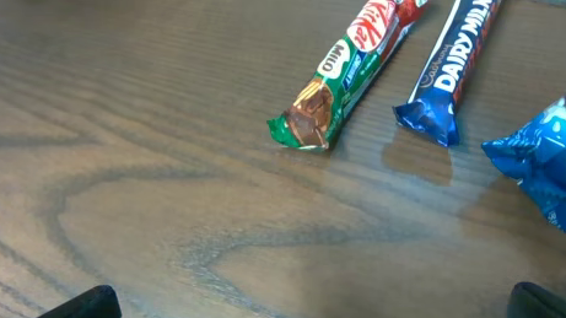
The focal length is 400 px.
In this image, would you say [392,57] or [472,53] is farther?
[392,57]

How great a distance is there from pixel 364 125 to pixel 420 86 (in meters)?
0.038

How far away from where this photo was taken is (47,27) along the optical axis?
0.311m

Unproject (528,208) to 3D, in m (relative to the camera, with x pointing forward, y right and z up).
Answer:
(0.184, 0.119, -0.024)

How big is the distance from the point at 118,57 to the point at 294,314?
0.211 meters

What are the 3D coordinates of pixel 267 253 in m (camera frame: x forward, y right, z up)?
(0.194, -0.007, -0.046)

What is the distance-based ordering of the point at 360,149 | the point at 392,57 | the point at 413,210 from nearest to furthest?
the point at 413,210
the point at 360,149
the point at 392,57

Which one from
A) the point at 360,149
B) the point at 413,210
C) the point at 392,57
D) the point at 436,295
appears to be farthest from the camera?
the point at 392,57

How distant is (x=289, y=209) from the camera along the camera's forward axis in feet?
0.668

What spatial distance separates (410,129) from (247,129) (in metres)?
0.092

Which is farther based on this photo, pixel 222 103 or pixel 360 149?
pixel 222 103

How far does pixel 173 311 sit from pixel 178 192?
62 mm

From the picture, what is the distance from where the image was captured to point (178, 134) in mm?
240

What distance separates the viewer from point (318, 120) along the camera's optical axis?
0.657 feet

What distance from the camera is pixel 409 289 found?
0.174 meters

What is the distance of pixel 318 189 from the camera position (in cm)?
20.7

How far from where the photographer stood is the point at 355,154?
8.43 inches

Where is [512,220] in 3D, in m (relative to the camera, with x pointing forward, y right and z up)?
(0.182, 0.110, -0.029)

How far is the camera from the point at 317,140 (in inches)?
7.94

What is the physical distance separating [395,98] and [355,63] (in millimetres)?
35

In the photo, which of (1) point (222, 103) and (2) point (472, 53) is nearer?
(2) point (472, 53)

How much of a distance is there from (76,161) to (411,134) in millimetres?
194

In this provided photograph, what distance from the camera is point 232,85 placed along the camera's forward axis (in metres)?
0.253
